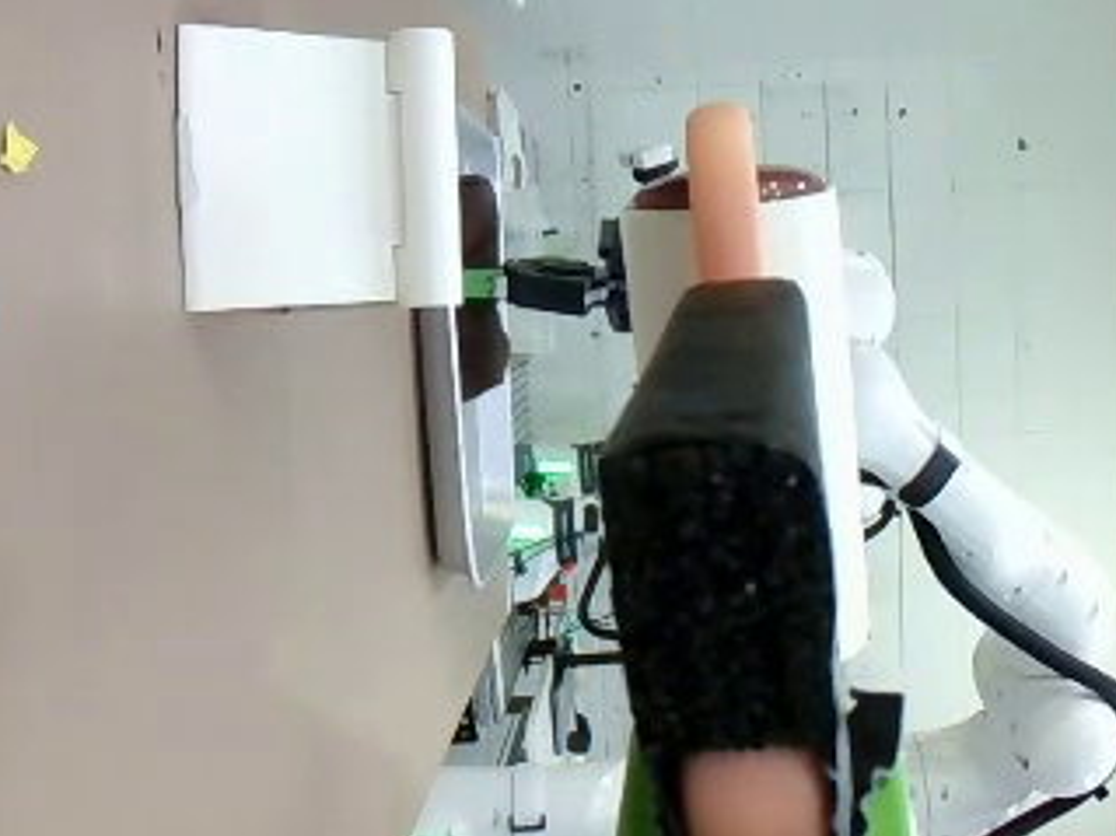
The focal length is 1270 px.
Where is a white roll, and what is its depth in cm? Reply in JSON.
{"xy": [425, 64], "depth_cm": 46.8}
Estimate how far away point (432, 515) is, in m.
0.879
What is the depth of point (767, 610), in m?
0.091
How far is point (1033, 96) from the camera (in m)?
4.134
